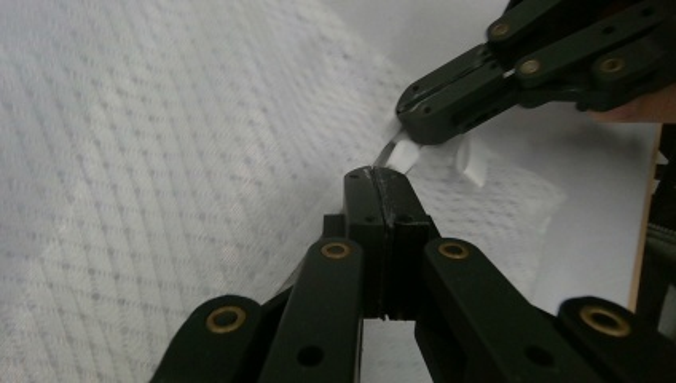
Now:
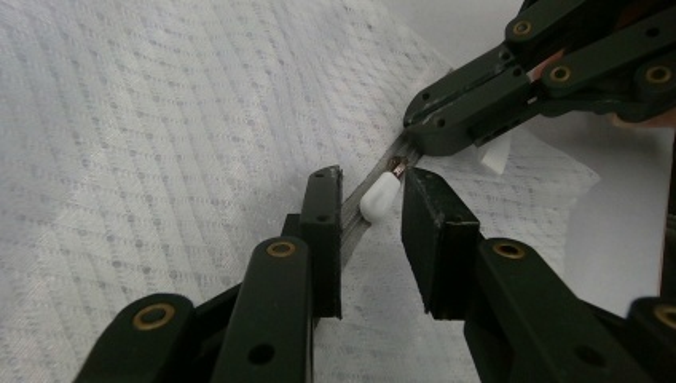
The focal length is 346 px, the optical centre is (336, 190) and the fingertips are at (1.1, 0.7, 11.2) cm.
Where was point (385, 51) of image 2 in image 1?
[359, 80]
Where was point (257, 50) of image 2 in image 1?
[231, 81]
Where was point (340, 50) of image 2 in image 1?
[317, 78]
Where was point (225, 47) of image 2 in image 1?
[202, 79]
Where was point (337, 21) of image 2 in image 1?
[314, 52]
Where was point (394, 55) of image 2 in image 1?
[368, 83]
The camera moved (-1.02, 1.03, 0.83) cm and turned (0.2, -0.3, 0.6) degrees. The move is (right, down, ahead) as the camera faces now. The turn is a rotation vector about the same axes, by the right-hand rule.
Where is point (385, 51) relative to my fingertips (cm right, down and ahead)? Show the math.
Match in image 1: (359, 80)
Lens distortion: small
Corrected for the turn = (359, 80) rotated by (-0.2, 0.3, -0.6) degrees = (360, 81)
Shift in y = 81 - 51 = 30 px
Pixels from centre = 81 - 190 = -109 px
Depth = (focal length · move down - pixels from centre · move ahead) / shift = (346 · 1.03 - (-109) · 0.83) / 30 = (356.38 - (-90.47)) / 30 = 446.85 / 30 = 14.9 cm
Right of the camera = (x - centre x) · depth / focal length = (385 - 336) · 14.9 / 346 = 2.1 cm
Down from the camera = (y - centre y) · depth / focal length = (51 - 190) · 14.9 / 346 = -6.0 cm
Offset = (right, down, depth) - fingertips = (2.1, -6.0, 14.9) - (1.1, 0.7, 11.2) = (1.0, -6.7, 3.7) cm
Between the fingers? no
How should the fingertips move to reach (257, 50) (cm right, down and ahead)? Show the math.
Match in image 1: (231, 81)
Lens distortion: small
Corrected for the turn = (231, 81) rotated by (-0.2, 0.3, -0.6) degrees = (232, 84)
Shift in y = 84 - 50 = 34 px
Pixels from centre = 84 - 190 = -106 px
Depth = (focal length · move down - pixels from centre · move ahead) / shift = (346 · 1.03 - (-106) · 0.83) / 34 = (356.38 - (-87.98)) / 34 = 444.36 / 34 = 13.1 cm
Right of the camera = (x - centre x) · depth / focal length = (257 - 336) · 13.1 / 346 = -3.0 cm
Down from the camera = (y - centre y) · depth / focal length = (50 - 190) · 13.1 / 346 = -5.3 cm
Offset = (right, down, depth) - fingertips = (-3.0, -5.3, 13.1) - (1.1, 0.7, 11.2) = (-4.1, -6.0, 1.9) cm
Between the fingers? no
